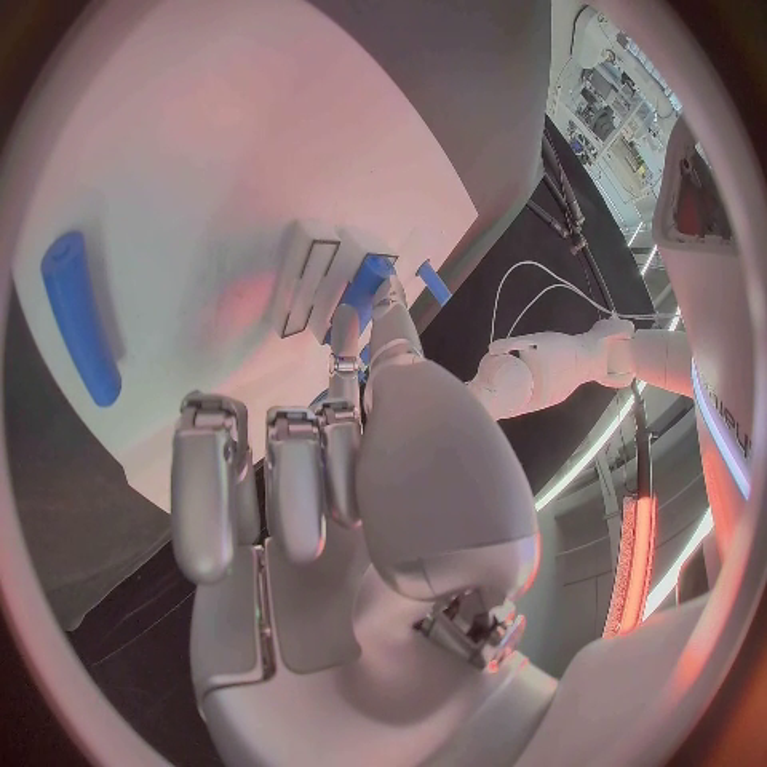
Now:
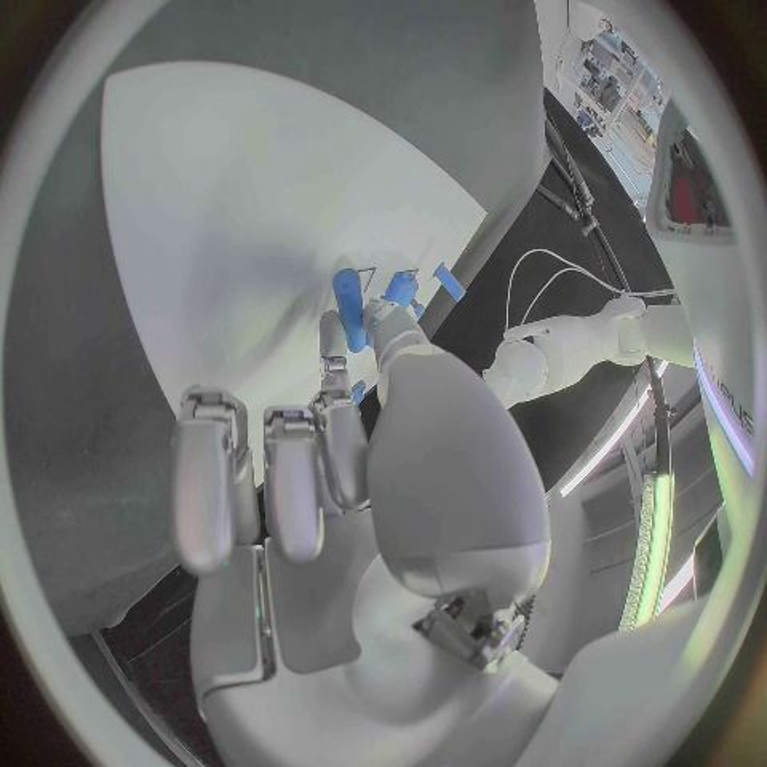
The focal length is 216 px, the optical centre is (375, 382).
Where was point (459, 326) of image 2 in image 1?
[442, 335]
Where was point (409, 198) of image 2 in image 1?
[391, 167]
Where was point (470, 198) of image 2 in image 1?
[463, 190]
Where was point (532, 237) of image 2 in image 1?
[521, 251]
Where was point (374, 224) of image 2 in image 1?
[343, 190]
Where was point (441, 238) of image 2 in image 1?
[428, 230]
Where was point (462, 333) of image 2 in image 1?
[445, 342]
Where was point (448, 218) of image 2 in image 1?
[437, 206]
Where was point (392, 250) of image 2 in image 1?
[367, 230]
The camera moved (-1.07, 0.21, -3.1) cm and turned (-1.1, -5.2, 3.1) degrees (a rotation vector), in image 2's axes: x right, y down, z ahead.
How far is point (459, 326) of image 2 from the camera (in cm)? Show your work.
In image 1: (442, 335)
Lens distortion: too large to triangulate
Estimated depth ~ 73.0 cm
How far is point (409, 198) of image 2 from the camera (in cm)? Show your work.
In image 1: (391, 167)
Lens distortion: too large to triangulate
Estimated depth ~ 12.5 cm
